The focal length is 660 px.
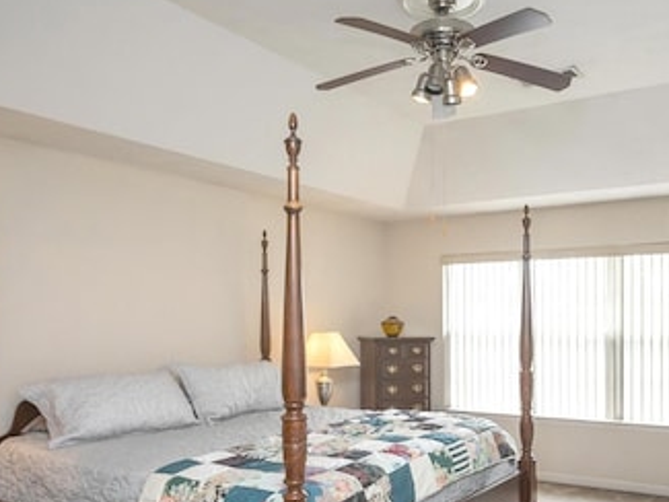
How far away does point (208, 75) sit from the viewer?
12.4ft

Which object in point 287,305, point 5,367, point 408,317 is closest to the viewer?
point 287,305

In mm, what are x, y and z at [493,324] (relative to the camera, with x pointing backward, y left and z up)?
(-5881, -1460, -670)

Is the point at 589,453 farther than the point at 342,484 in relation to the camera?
Yes

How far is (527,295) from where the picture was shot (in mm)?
3786

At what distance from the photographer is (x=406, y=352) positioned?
5691 mm

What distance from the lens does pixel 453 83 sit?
108 inches

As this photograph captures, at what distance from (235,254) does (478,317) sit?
2299mm

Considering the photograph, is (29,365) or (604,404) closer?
(29,365)

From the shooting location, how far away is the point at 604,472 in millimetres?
5069

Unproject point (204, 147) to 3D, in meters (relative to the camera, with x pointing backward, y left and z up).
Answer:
(-4.08, 0.72, 0.59)

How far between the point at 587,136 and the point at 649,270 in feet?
4.42

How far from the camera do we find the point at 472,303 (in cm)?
602

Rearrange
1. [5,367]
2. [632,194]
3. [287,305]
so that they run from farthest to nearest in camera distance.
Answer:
[632,194] → [5,367] → [287,305]

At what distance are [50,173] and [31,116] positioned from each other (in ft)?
2.47

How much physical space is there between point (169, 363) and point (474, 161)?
2674mm

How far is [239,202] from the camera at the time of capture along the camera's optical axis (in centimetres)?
513

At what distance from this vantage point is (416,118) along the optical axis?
5022 mm

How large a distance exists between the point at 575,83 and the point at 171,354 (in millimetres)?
3153

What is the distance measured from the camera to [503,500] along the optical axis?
3506 mm

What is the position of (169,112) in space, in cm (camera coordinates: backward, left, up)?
(-382, 85, 73)

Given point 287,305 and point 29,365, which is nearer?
point 287,305

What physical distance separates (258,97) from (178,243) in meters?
1.24
